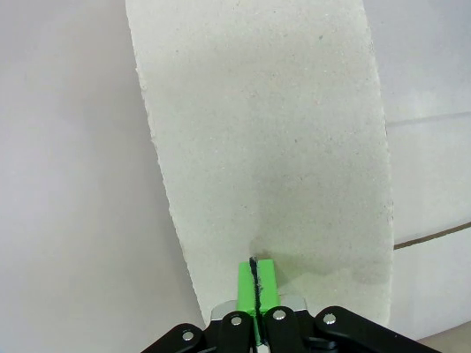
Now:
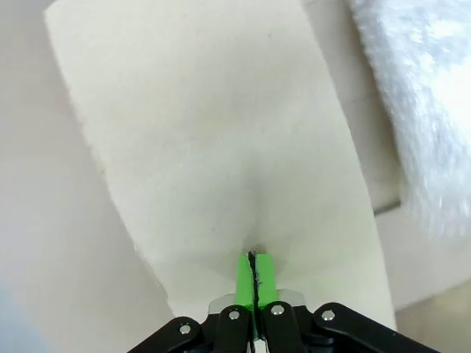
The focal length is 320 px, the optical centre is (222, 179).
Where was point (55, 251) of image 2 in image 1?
[7, 227]
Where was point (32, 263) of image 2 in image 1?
out of view
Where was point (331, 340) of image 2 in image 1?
on the gripper
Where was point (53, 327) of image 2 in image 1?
out of view
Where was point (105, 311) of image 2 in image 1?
[53, 301]
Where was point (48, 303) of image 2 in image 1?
out of view
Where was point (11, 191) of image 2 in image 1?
out of view
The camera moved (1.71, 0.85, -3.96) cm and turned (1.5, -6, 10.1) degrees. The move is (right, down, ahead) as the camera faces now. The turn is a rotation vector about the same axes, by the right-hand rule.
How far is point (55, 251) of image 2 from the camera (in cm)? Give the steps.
Match in image 1: (7, 227)
Lens distortion: too large to triangulate
Depth ≈ 33.6 cm
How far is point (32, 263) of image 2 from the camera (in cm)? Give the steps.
Match in image 1: out of view, so can't triangulate
Depth ≈ 35.3 cm
